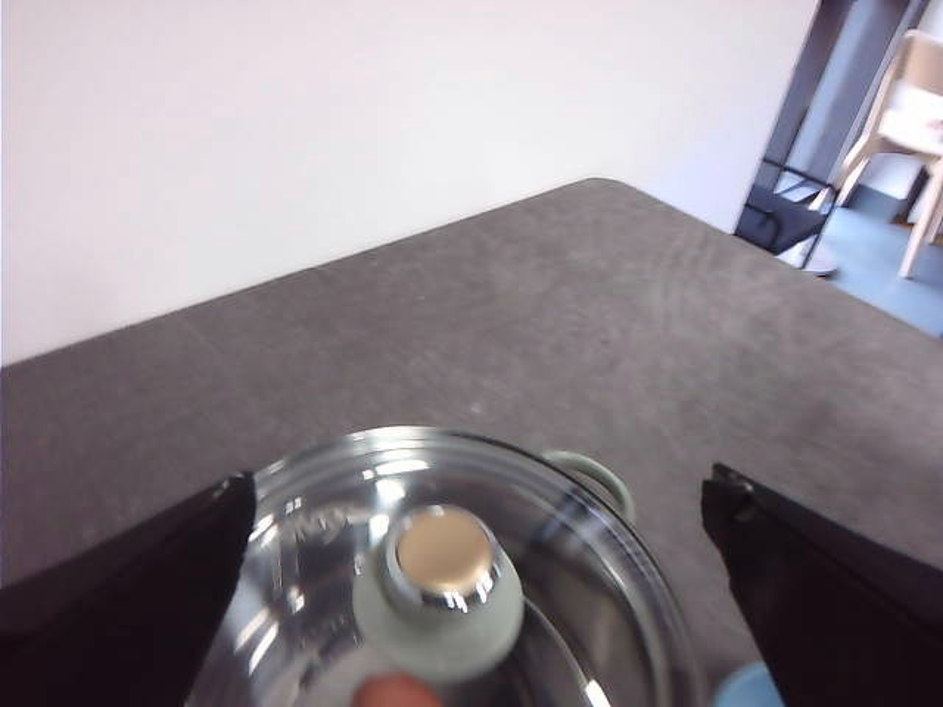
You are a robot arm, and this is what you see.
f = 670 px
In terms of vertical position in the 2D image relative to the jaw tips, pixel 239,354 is further up.
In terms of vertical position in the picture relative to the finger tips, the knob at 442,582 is further down.
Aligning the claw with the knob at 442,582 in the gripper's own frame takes 0.016 meters left and 0.107 meters down.
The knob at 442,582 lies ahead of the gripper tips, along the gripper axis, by 0.103 meters.
